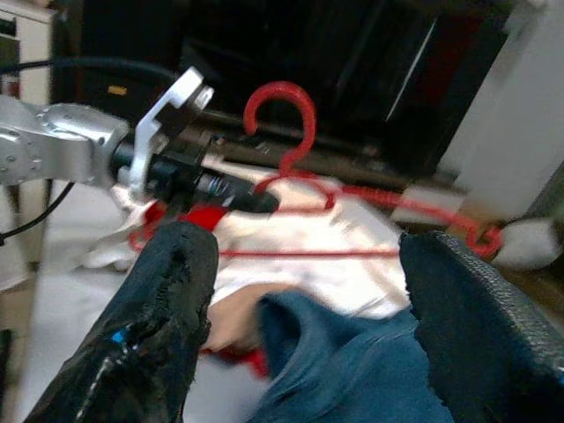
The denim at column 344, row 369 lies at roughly 27.5 cm from the camera.
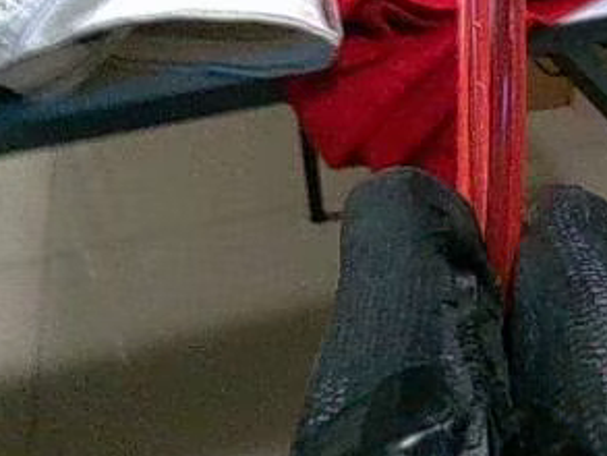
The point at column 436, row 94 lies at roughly 37.6 cm from the camera.
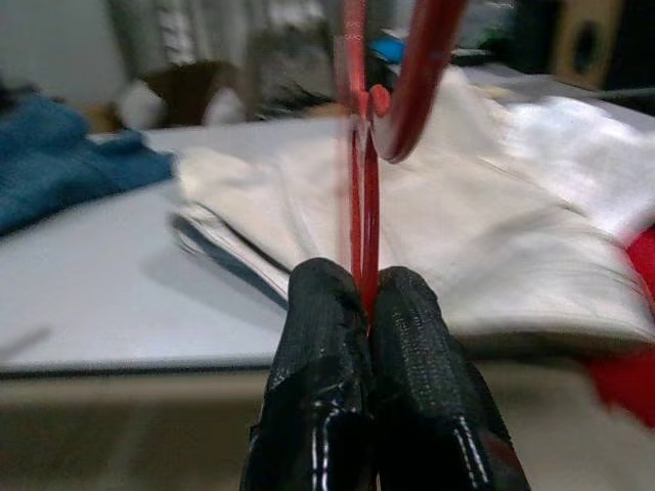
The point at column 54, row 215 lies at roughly 47.4 cm from the camera.
